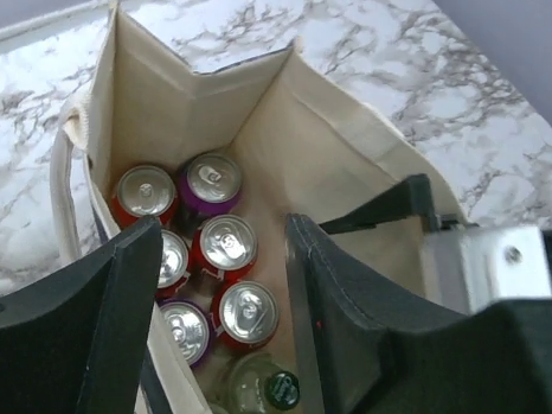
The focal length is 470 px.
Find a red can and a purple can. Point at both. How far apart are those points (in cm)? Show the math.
Red can: at (147, 192), depth ≈ 44.6 cm
Purple can: at (210, 180), depth ≈ 46.5 cm
Offset in the image plane ≈ 6.0 cm
Depth offset = 46.5 - 44.6 = 1.9 cm
Distance = sqrt(offset in the image plane^2 + depth offset^2) = sqrt(6.0^2 + 1.9^2) = 6.3 cm
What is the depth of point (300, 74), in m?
0.31
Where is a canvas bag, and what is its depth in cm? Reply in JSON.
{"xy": [315, 153], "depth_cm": 34.4}
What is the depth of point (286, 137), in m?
0.37
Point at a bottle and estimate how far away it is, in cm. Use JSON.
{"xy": [262, 394], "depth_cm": 37.3}
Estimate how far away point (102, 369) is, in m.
0.09
